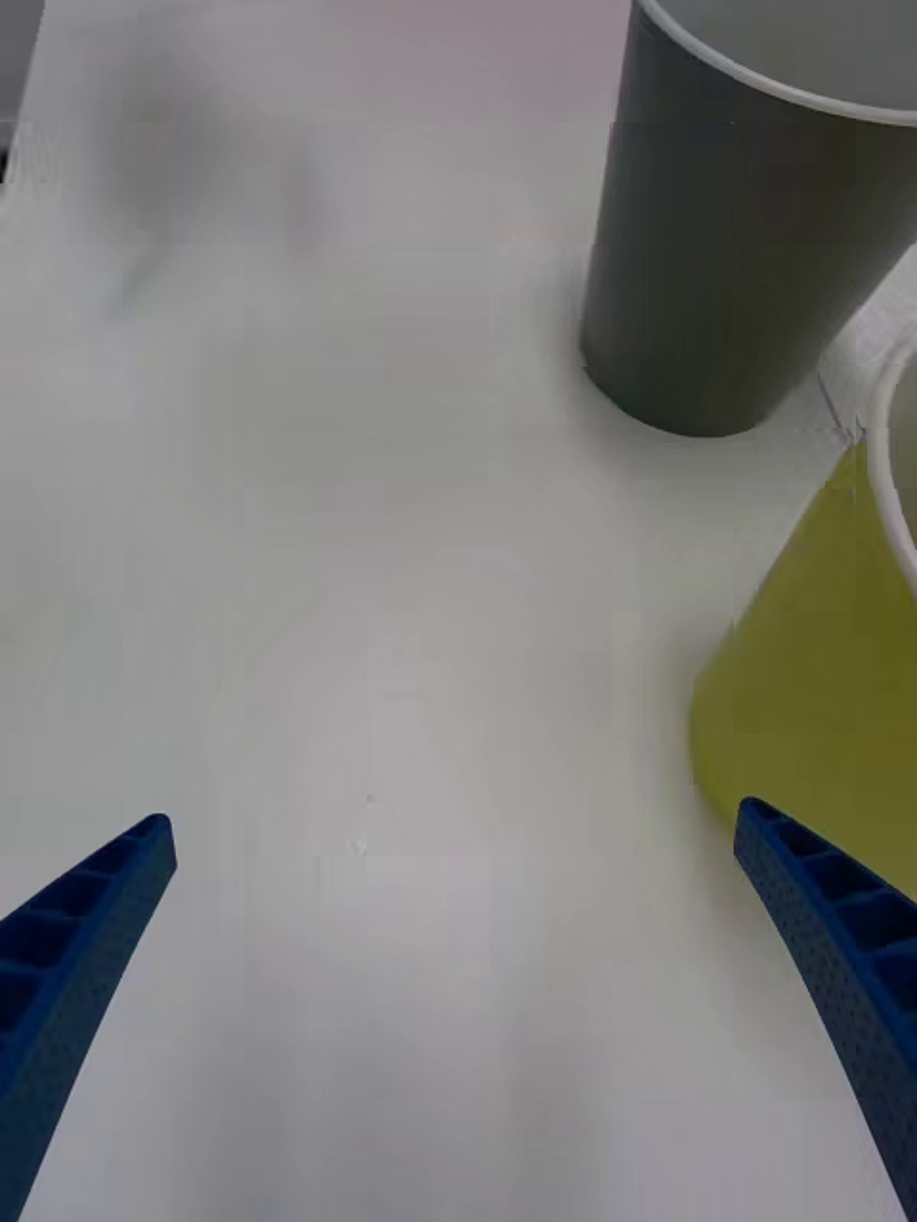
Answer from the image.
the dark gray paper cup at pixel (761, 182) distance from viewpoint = 34.2 centimeters
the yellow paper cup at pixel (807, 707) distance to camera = 28.0 centimeters
